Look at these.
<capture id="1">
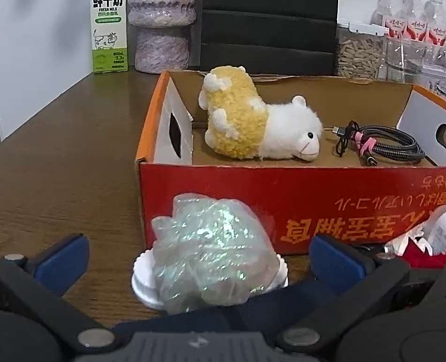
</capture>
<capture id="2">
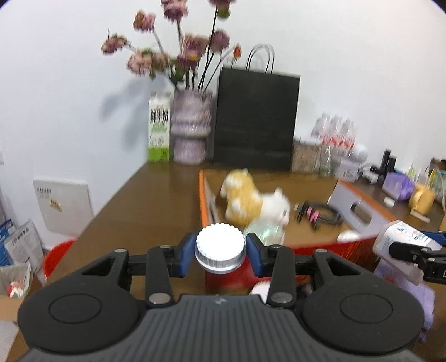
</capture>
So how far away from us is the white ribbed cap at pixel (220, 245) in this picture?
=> 136 millimetres
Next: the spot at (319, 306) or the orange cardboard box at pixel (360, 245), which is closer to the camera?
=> the spot at (319, 306)
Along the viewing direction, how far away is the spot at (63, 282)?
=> 54 millimetres
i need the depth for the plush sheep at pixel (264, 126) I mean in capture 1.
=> 329 millimetres
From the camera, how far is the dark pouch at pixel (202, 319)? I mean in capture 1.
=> 158 millimetres
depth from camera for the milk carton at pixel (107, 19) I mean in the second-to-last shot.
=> 605 millimetres
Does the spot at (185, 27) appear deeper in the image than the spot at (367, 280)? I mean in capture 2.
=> yep
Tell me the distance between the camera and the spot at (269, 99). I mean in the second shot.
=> 602 millimetres
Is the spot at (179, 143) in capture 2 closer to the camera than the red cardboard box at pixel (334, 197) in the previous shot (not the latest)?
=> nope
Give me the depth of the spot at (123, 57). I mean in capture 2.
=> 626 millimetres
